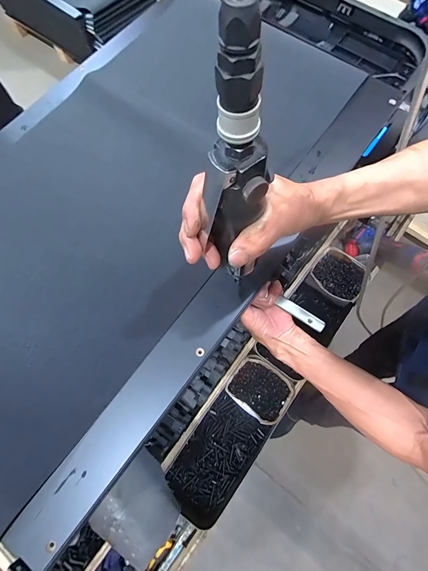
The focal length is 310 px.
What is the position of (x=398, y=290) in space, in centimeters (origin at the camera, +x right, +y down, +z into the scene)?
(56.3, 1.7, 93.1)

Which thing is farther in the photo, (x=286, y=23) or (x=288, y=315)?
(x=286, y=23)

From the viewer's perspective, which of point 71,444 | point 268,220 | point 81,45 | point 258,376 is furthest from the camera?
point 81,45

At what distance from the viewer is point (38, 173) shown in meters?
0.474

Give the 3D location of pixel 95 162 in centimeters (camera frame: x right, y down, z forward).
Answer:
(-19.6, -20.3, 50.8)

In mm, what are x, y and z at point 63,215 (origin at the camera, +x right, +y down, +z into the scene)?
(-236, -109, 481)

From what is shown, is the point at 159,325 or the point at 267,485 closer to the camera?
the point at 159,325

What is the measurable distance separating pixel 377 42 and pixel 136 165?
545 mm

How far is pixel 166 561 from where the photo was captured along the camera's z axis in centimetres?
58.4

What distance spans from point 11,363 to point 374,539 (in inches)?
51.04

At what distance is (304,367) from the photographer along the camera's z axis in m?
0.470

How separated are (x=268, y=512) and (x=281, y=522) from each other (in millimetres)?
55

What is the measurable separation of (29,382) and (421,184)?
537mm

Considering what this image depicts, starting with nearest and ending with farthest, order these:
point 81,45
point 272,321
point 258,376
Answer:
point 272,321 < point 258,376 < point 81,45

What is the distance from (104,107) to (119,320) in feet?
1.140

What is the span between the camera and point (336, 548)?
1024mm

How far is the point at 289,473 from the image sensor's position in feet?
3.698

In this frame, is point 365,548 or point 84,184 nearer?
point 84,184

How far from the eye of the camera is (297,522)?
3.434ft

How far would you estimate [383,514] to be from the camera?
3.558 feet

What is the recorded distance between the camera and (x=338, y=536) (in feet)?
3.417

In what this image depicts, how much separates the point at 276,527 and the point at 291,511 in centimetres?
7.4

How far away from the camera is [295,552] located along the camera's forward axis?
100.4 cm
